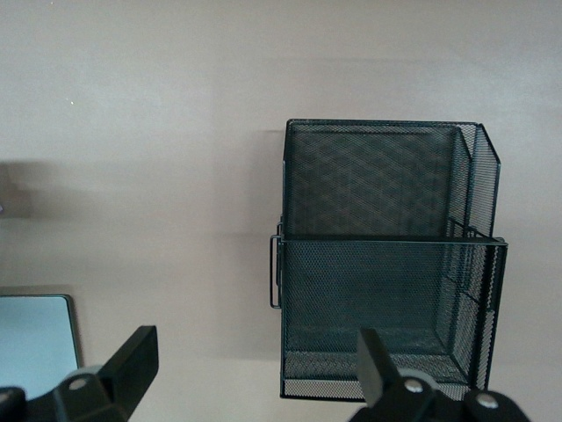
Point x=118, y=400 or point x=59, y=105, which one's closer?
point x=118, y=400
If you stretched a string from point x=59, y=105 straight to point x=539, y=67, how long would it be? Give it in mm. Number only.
698
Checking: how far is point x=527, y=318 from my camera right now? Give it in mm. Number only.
541
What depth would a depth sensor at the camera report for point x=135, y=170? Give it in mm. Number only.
519
